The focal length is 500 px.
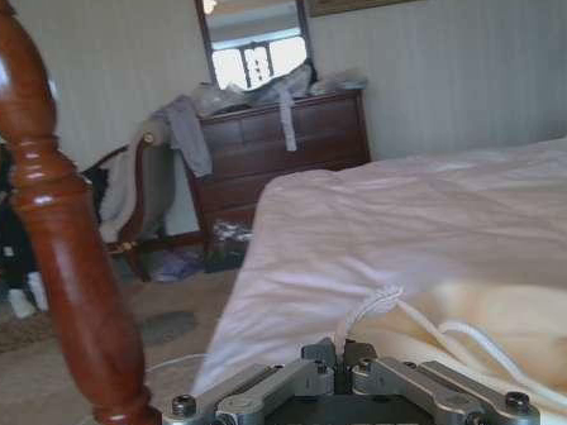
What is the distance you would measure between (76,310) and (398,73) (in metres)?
3.242

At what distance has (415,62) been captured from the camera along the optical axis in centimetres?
346.5

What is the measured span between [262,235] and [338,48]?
8.919ft

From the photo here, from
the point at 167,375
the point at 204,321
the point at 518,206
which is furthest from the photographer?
the point at 204,321

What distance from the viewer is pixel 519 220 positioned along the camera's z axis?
2.647ft

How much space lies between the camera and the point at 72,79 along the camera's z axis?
11.525 feet

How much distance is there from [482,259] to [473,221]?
19.6 cm

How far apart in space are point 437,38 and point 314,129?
3.798 feet

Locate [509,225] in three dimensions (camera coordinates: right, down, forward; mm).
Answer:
(364, 21, 784)

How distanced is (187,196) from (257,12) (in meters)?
1.353

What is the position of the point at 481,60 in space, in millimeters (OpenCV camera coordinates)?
(1383, -1062, 3455)

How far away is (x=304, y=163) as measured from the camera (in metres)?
3.128

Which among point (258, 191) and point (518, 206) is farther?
point (258, 191)

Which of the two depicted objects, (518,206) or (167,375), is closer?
(518,206)

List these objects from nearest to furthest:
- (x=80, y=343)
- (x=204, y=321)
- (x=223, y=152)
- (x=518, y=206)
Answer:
(x=80, y=343), (x=518, y=206), (x=204, y=321), (x=223, y=152)

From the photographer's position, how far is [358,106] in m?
3.066

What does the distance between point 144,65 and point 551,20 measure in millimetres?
2802

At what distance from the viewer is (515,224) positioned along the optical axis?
785 millimetres

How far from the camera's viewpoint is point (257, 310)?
2.139 feet

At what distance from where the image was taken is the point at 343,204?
118.7 cm

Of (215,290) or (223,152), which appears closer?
(215,290)

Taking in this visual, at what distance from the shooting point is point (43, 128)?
0.590m

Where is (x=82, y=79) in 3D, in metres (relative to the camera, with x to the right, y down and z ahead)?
(-1.365, -0.909, 3.512)
